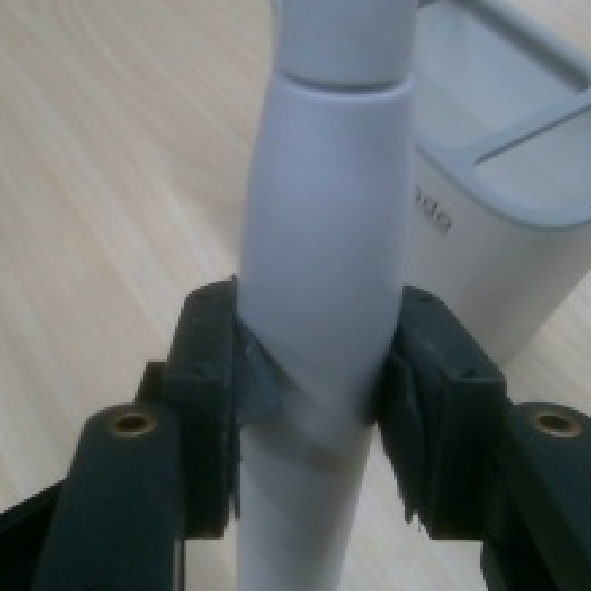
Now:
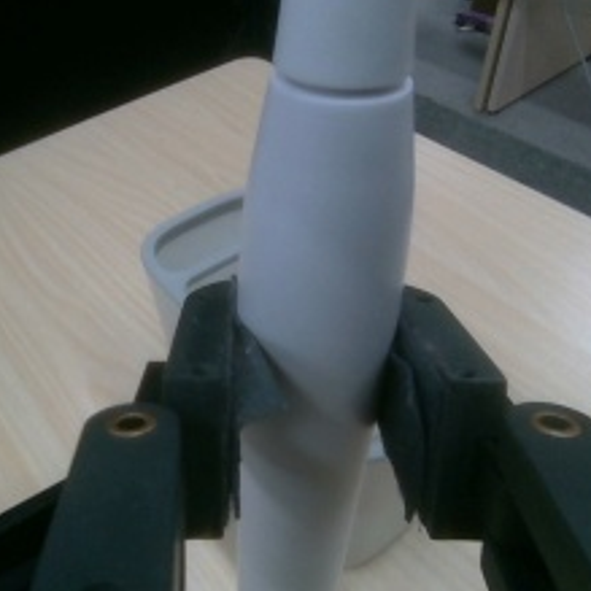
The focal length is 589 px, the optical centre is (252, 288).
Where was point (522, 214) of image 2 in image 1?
out of view
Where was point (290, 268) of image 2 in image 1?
moved
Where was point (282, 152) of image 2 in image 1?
moved
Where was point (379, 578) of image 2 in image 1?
hidden
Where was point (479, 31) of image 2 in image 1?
out of view
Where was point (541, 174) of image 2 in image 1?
out of view
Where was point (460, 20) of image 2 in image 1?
out of view
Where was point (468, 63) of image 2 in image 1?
out of view
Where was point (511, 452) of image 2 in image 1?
on the gripper
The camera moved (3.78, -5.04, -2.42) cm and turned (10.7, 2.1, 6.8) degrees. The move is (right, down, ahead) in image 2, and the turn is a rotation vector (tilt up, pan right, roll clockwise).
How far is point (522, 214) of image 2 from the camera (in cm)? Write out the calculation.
Same point in image 1: out of view, so can't triangulate
Estimated depth: about 43.7 cm
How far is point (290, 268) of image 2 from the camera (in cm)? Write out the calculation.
Same point in image 1: it moved, so can't triangulate
Estimated depth: about 8.1 cm
